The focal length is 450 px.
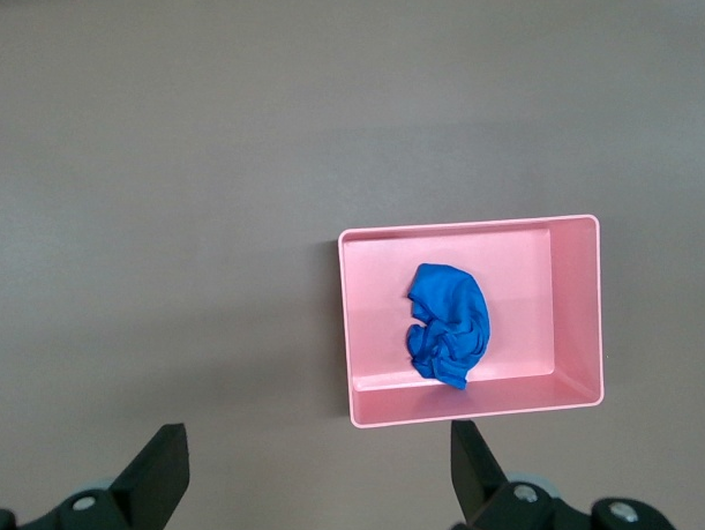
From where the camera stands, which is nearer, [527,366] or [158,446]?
[158,446]

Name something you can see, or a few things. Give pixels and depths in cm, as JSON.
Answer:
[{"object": "pink bin", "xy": [576, 313], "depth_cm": 60.2}, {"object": "brown table", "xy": [163, 196], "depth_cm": 60.7}]

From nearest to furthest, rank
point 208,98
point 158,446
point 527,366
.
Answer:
point 158,446 < point 208,98 < point 527,366

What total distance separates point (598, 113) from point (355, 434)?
580 millimetres

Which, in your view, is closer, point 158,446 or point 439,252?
point 158,446

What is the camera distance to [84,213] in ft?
1.973

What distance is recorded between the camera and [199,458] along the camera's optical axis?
2.083 ft

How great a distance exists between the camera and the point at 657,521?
9.3 centimetres

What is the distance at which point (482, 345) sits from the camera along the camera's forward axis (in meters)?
0.604

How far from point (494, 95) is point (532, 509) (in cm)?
62.5

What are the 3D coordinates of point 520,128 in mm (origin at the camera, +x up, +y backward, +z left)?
(193, -633, -239)

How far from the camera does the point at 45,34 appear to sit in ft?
1.911

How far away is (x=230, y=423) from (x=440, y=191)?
0.445 metres

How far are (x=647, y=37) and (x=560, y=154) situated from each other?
207mm

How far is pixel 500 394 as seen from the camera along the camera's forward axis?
0.613 meters

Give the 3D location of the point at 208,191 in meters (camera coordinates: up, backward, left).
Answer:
(0.101, -0.610, 0.198)

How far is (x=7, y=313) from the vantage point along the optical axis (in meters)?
0.603

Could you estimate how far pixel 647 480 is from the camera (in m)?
0.684
